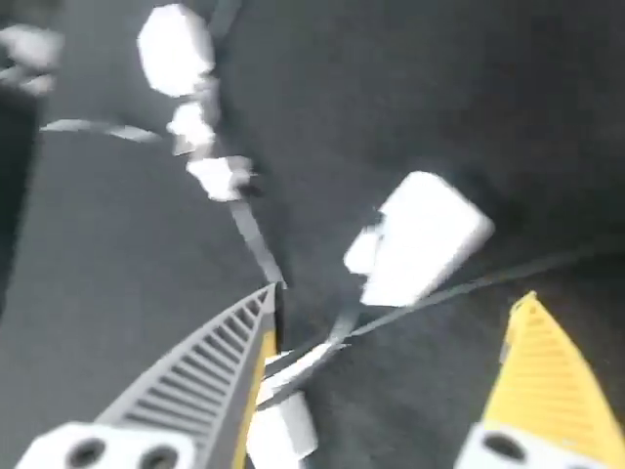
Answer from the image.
more remote of the white block at (421, 239) and the spot at pixel (154, 123): The spot at pixel (154, 123)
the spot at pixel (344, 392) camera depth: 21.4 centimetres
the spot at pixel (367, 129) vs the spot at pixel (113, 300) farther: The spot at pixel (113, 300)
the spot at pixel (473, 382) camera range: 18.0 centimetres
camera depth of the spot at pixel (290, 355): 23.5 centimetres
depth reading for the spot at pixel (349, 327): 21.6 centimetres
true distance the white block at (421, 239) to the spot at pixel (367, 129): 6.8 centimetres
